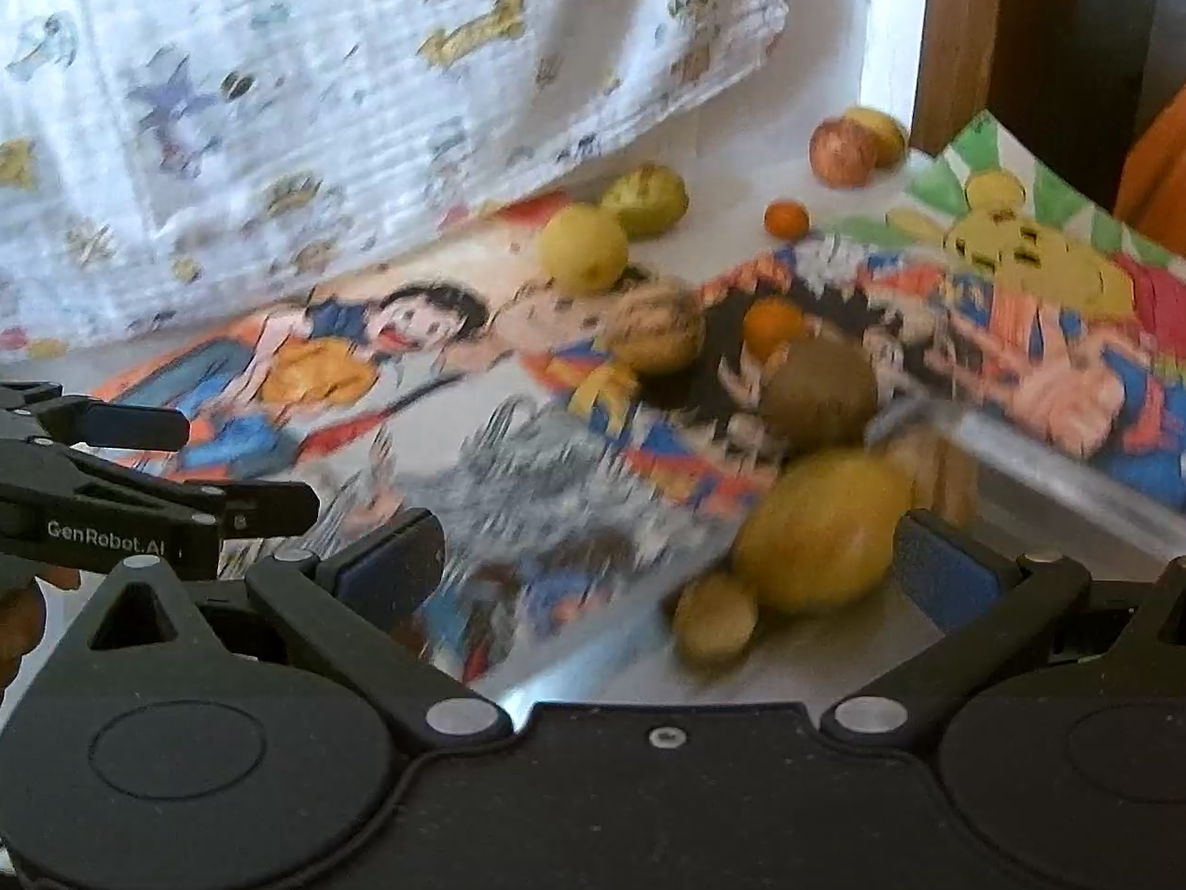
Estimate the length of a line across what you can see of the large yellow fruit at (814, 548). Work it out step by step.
Real span ≈ 6.3 cm
Opposite edges: (793, 613), (847, 449)
Span in pixels = √((847 − 793)² + (613 − 449)²) = 173 px
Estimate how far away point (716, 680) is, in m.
0.226
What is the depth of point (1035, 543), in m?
0.269
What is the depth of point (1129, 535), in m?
0.264
